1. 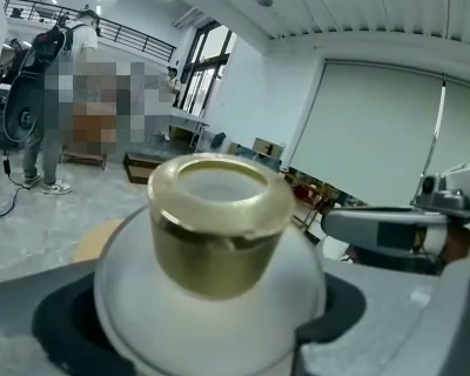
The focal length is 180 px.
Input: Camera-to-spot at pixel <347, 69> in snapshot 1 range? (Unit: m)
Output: 2.01
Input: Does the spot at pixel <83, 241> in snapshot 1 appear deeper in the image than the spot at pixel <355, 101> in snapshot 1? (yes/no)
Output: No
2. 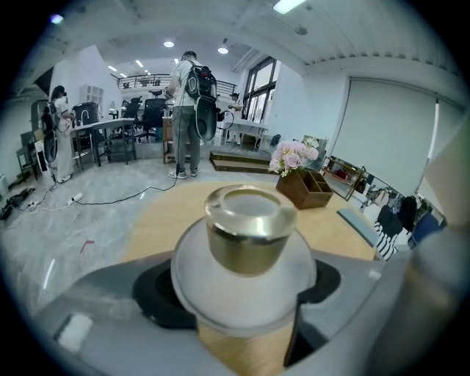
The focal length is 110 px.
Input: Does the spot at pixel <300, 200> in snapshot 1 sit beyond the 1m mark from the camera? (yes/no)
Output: Yes
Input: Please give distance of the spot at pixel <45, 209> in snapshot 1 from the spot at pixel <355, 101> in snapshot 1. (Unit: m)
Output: 3.43
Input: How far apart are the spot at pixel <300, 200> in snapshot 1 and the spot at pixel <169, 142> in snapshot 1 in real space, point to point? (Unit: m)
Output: 2.52
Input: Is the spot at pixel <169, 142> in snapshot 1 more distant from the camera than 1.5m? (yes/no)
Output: Yes
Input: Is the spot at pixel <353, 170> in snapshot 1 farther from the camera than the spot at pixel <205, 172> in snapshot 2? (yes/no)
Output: Yes
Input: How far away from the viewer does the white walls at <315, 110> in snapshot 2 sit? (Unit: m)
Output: 1.73
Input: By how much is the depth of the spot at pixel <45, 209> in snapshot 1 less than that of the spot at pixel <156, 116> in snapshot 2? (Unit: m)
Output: 1.05
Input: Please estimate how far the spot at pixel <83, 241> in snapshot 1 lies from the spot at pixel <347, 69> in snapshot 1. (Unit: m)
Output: 3.16
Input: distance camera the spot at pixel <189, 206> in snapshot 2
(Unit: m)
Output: 0.27
